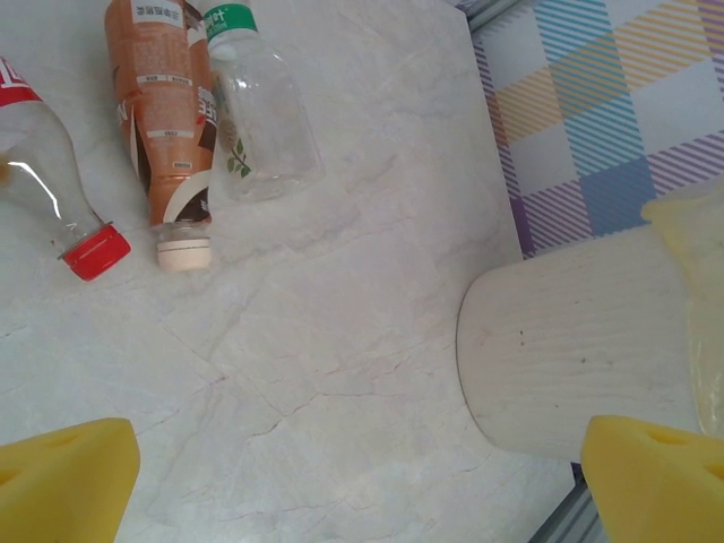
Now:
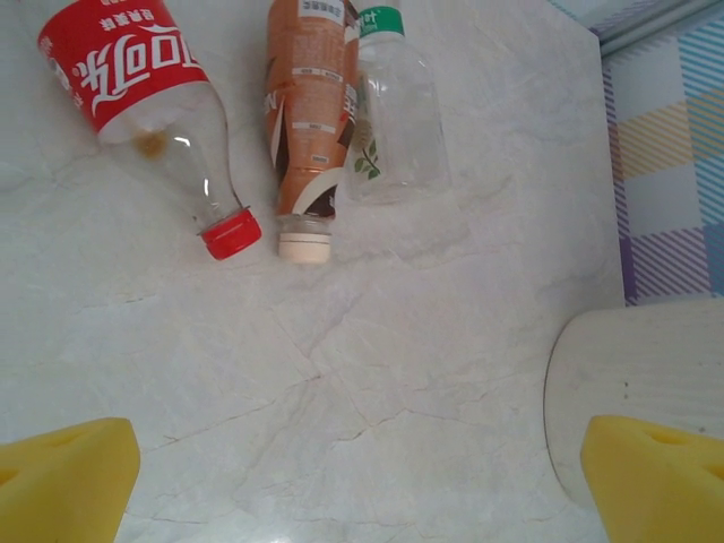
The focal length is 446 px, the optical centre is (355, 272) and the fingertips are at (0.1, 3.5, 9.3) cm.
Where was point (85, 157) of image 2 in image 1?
out of view
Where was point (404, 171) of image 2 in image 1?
[276, 165]
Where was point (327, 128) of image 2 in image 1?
[184, 133]
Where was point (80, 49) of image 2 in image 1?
out of view
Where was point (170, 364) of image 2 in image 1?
[54, 395]
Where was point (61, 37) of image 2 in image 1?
out of view
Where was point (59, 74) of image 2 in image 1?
out of view
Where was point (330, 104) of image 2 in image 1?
[183, 109]
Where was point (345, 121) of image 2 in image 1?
[203, 124]
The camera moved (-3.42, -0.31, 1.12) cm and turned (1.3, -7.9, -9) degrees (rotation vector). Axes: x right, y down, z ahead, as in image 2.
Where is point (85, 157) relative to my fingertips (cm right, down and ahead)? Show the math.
Same point in image 1: out of view, so can't triangulate
Estimated depth: about 23.1 cm
Right of the camera: about -14.2 cm
Down from the camera: about -6.1 cm
Offset = (right, down, depth) - fingertips = (-14.2, -6.1, 23.1) - (0.1, 3.5, 9.3) = (-14.3, -9.6, 13.8) cm
Is that point where the fingertips would close? no
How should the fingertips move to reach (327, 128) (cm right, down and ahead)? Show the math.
Same point in image 1: (184, 133)
Lens distortion: small
Corrected for the turn = (184, 133) rotated by (-1.3, 7.9, 9) degrees = (274, 130)
Shift in x = 274 - 327 = -53 px
Pixels from centre = 274 - 355 = -81 px
Depth = (focal length * move right - pixels from centre * move ahead) / shift = (446 * (-3.42) - (-81) * 1.12) / (-53) = (-1525.32 - (-90.72)) / (-53) = -1434.6 / (-53) = 27.1 cm
Right of the camera = (x - centre x) * depth / focal length = (327 - 355) * 27.1 / 446 = -1.7 cm
Down from the camera = (y - centre y) * depth / focal length = (128 - 272) * 27.1 / 446 = -8.7 cm
Offset = (right, down, depth) - fingertips = (-1.7, -8.7, 27.1) - (0.1, 3.5, 9.3) = (-1.8, -12.2, 17.8) cm
Is that point where the fingertips would close? no
